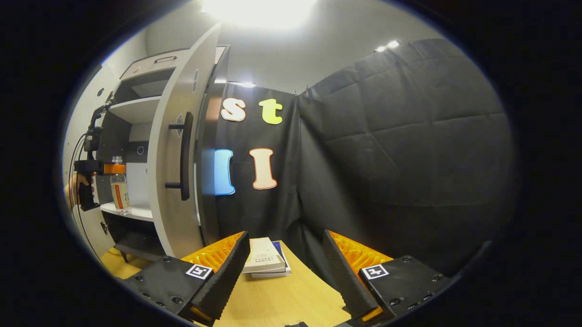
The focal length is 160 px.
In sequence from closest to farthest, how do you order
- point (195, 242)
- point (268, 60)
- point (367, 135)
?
point (195, 242), point (367, 135), point (268, 60)

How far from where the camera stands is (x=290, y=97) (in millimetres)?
1279

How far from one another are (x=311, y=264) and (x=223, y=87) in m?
1.390

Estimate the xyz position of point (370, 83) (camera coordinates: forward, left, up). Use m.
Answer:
(0.679, -0.466, 0.538)

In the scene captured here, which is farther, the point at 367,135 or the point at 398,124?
the point at 367,135

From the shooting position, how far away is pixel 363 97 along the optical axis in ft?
2.371

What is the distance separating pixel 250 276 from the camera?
1.491 feet

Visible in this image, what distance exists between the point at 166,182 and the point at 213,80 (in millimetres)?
437

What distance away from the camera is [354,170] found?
75.5cm

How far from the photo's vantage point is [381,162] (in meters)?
0.624

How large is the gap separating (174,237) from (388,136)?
2.739ft

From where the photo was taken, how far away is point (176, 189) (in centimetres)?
21.5

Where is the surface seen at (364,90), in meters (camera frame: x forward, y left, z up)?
(0.712, -0.433, 0.485)

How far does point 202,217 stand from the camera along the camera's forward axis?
36.5cm

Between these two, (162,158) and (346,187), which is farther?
(346,187)

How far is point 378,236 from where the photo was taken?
1.887ft

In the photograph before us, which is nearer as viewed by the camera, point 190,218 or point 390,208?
point 190,218

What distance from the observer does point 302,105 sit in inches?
47.67

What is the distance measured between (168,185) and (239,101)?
3.426 ft

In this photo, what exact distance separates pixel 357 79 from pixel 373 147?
51.9 centimetres

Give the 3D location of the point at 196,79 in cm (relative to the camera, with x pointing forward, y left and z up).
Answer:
(25.5, 22.4, 23.1)

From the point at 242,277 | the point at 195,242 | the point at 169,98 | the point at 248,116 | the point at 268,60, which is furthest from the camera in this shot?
the point at 268,60

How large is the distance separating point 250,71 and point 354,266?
169.4 cm
